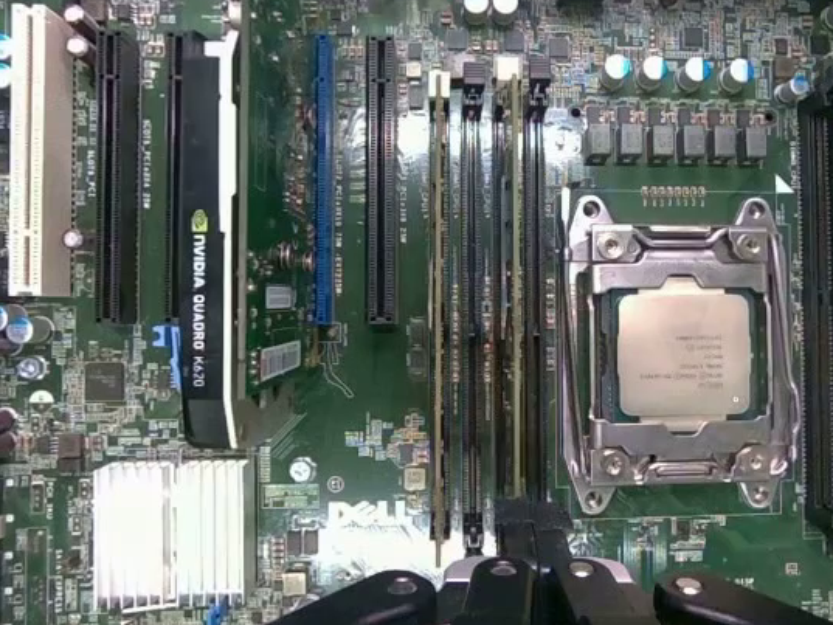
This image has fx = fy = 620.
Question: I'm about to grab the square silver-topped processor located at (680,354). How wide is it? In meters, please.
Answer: Maybe 0.044 m.

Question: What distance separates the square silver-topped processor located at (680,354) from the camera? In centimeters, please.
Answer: 19.5 cm, roughly.

